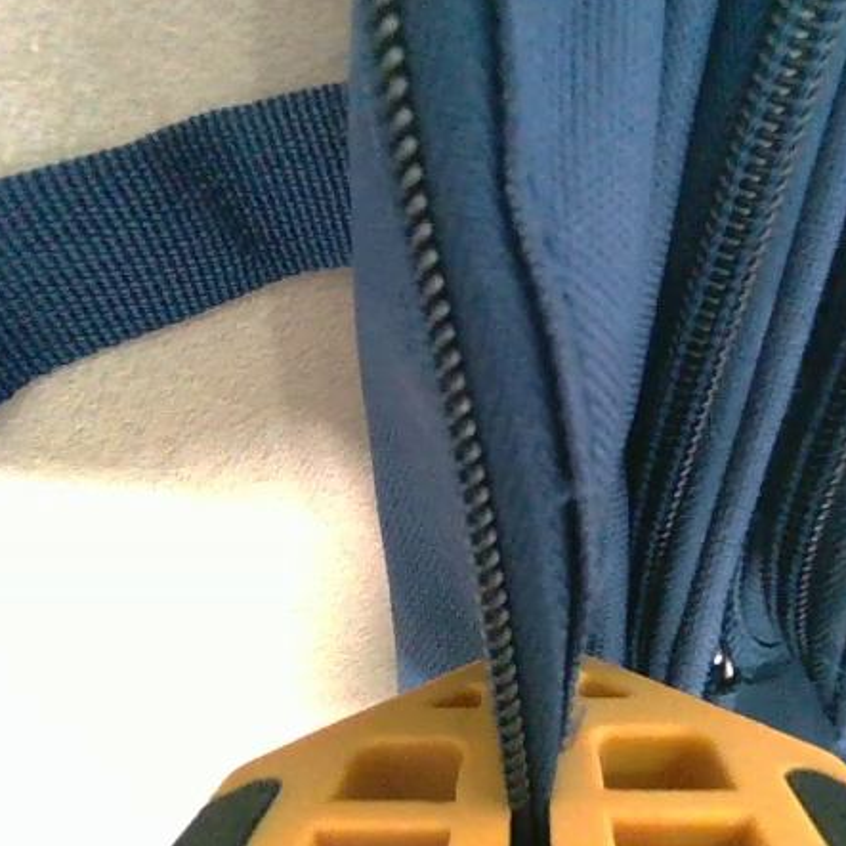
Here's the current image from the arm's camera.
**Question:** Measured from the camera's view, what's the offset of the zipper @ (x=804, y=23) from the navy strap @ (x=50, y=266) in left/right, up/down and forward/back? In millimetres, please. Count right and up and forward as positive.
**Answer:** [82, 22, -11]

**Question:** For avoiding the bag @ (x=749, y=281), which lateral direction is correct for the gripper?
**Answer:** left

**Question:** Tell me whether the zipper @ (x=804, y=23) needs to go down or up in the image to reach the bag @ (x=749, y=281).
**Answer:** down

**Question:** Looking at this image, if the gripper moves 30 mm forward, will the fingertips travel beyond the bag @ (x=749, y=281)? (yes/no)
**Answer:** Yes.

